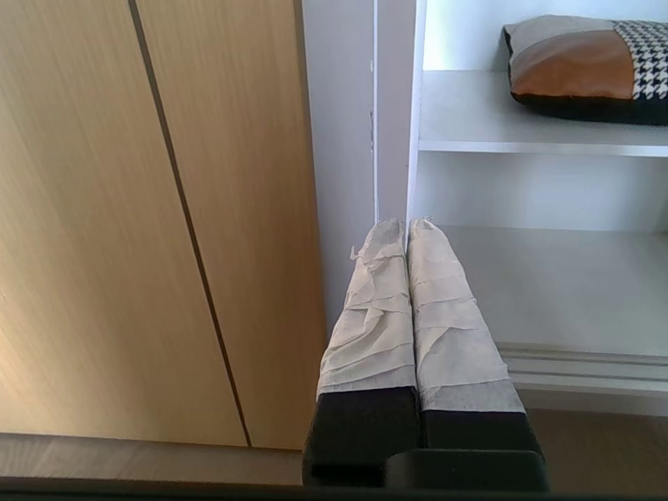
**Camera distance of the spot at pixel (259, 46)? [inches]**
~18.9 in

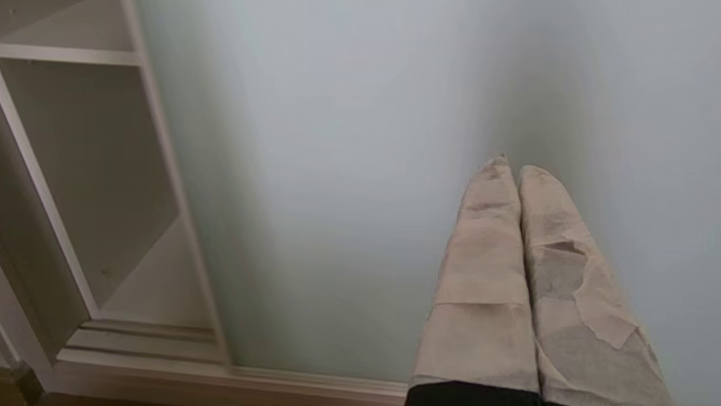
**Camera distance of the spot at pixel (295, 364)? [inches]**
~36.8 in

